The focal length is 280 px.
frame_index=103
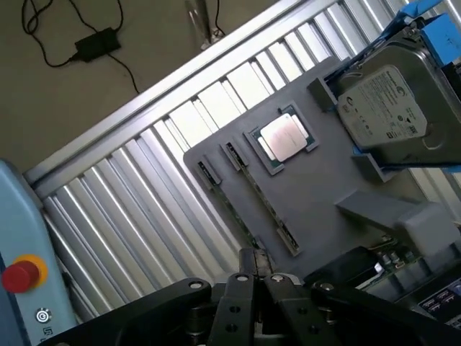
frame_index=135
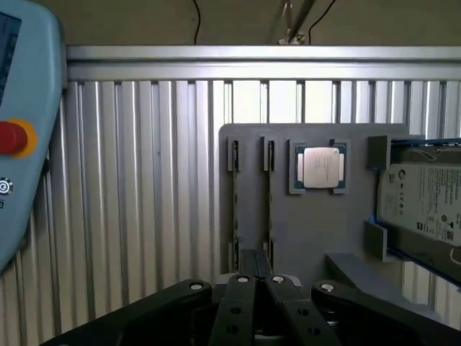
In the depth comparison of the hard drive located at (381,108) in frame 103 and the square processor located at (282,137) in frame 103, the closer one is the hard drive.
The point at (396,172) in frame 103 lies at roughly twenty-eight centimetres from the camera.
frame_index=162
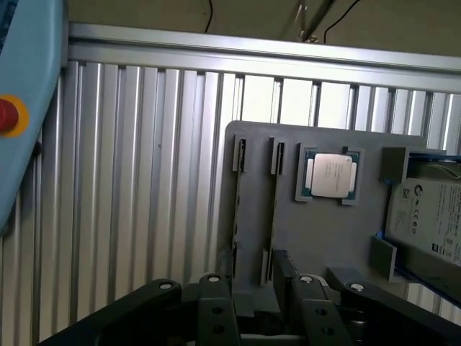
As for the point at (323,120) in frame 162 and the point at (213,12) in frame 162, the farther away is the point at (213,12) in frame 162.
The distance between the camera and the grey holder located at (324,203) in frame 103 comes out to thirty-two centimetres.
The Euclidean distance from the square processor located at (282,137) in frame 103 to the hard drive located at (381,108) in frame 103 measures ten centimetres.
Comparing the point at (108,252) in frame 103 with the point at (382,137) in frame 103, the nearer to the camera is the point at (382,137) in frame 103.
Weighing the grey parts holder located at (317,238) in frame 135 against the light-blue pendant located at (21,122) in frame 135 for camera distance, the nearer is the light-blue pendant.
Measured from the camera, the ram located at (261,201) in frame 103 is thirty-two centimetres away.
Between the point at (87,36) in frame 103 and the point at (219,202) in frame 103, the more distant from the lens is the point at (87,36) in frame 103.
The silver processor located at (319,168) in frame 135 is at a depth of twenty-nine centimetres.
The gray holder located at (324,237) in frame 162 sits twenty-nine centimetres from the camera.
